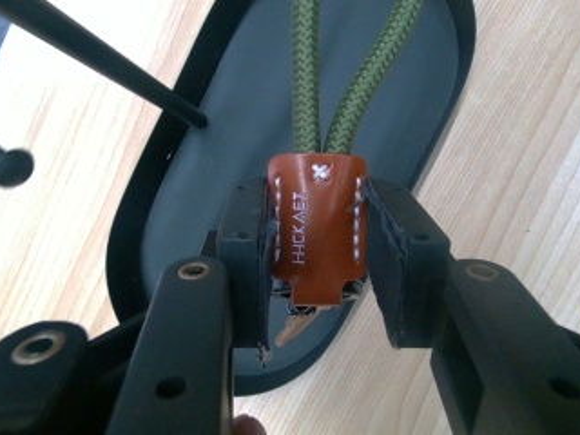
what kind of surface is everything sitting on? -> It's a light wood-grain surface.
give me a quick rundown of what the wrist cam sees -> A black two-jaw gripper is holding a brown leather piece with white stitching and green braided cord coming out of the top. Behind it is a dark, rounded tray with a thin dark rod over it, all on a light wood-grain surface.
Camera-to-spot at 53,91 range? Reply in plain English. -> Somewhere near 28.8 centimetres.
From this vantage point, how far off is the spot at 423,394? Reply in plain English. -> 24.1 centimetres or so.
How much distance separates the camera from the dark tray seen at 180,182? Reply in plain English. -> About 27.1 centimetres from the camera.
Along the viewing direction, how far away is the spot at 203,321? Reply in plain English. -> Somewhere near 6.3 centimetres.
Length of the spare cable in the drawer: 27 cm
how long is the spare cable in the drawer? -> The spare cable is 27 cm long.
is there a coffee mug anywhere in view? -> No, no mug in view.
